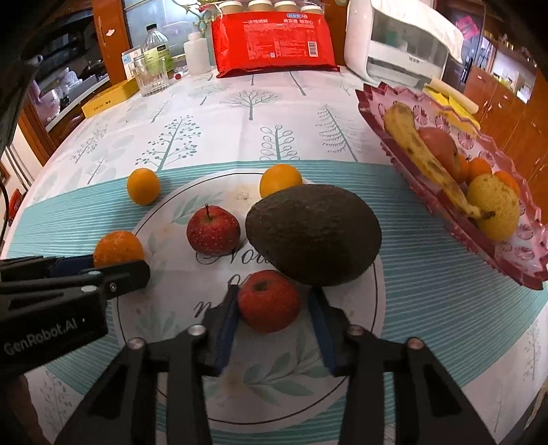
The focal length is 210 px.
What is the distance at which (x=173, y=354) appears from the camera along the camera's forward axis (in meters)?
0.061

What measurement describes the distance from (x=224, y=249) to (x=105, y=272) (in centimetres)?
7.5

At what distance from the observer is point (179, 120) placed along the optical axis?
0.816 feet

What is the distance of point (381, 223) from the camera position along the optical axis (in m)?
0.155

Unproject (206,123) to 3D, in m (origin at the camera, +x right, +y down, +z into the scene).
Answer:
(-0.090, -0.149, 0.238)

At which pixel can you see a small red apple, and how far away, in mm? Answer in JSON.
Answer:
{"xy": [269, 301], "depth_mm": 97}

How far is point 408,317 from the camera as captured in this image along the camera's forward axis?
116 mm

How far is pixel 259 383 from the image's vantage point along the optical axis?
0.324ft

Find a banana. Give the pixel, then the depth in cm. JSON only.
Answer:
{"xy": [421, 151], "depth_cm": 11.8}

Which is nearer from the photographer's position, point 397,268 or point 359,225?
point 359,225

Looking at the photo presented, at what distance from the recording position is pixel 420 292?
0.125 metres

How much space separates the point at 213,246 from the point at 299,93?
0.307 metres

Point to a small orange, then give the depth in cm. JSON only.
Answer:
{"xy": [281, 180], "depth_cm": 14.2}

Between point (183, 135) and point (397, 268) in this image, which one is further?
point (183, 135)

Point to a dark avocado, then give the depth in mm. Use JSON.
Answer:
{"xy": [313, 234], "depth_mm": 93}

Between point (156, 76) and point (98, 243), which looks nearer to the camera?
point (98, 243)

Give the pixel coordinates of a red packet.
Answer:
[274, 43]

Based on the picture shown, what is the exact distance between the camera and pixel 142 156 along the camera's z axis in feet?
0.682

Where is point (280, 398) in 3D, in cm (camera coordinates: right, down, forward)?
(0.3, 9.4, 9.4)

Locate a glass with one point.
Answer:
(151,77)

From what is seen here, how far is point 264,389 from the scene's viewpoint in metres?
0.097

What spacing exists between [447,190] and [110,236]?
23.8cm
